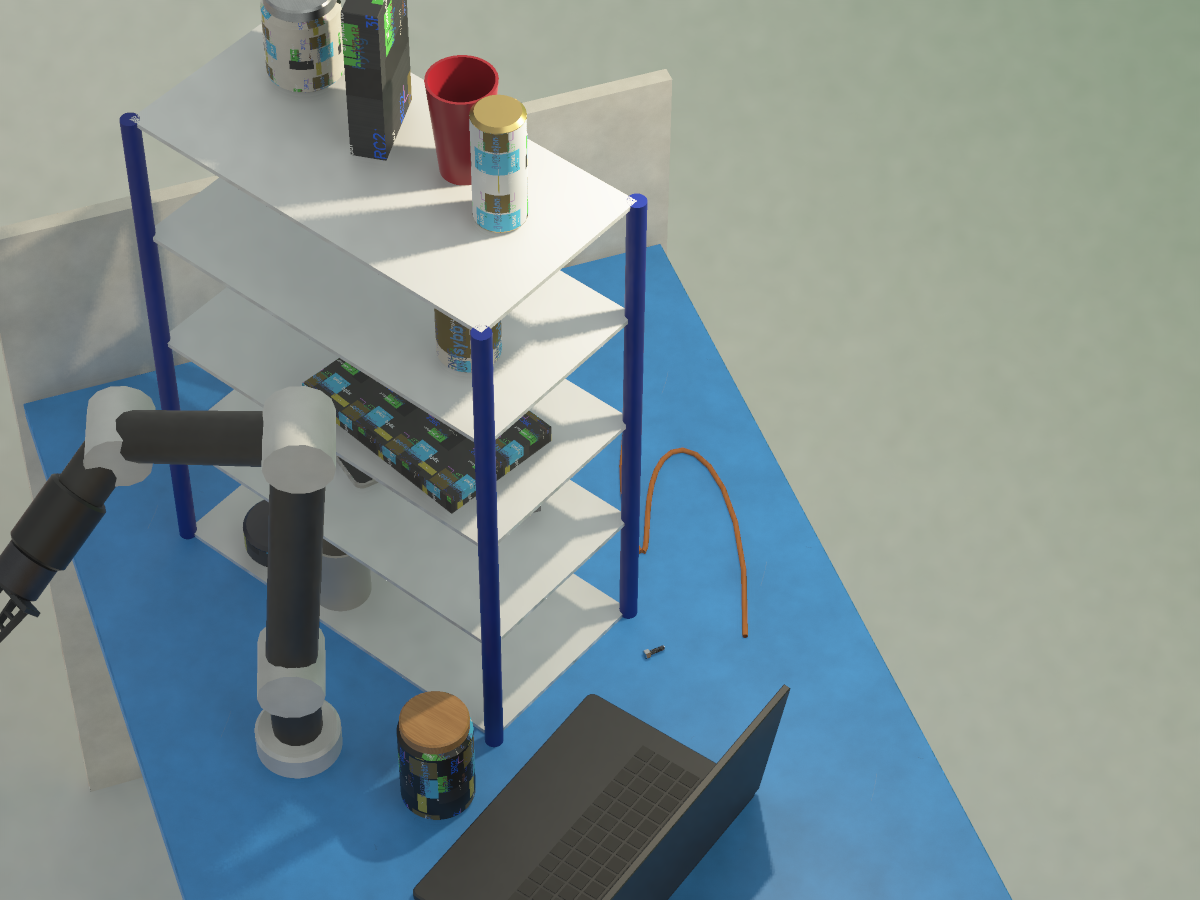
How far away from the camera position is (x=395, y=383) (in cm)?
302.6

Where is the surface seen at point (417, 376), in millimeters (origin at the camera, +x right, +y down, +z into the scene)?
(-178, -72, 3033)

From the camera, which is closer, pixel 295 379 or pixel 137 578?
pixel 295 379

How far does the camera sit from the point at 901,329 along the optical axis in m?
4.820

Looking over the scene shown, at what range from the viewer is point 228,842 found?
127.27 inches

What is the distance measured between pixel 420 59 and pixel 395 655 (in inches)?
80.53

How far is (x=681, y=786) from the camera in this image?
3.268 metres

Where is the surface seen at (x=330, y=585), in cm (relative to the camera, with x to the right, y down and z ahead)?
(-29.5, 14.8, 340.1)

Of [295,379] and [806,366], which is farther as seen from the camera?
[806,366]

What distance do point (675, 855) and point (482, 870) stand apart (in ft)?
0.737

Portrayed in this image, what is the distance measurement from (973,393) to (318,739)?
1.735 meters

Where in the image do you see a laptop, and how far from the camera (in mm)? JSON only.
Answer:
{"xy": [604, 812], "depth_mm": 3246}

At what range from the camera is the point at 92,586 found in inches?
136.26

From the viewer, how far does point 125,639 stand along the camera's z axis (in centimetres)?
341.1

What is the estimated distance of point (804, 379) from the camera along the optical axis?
4747mm

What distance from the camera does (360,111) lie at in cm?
296.9

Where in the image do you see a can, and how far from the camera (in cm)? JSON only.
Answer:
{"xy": [499, 163], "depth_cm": 287.3}

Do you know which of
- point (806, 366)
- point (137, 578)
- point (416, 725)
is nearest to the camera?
point (416, 725)

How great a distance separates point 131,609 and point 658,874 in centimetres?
72.5
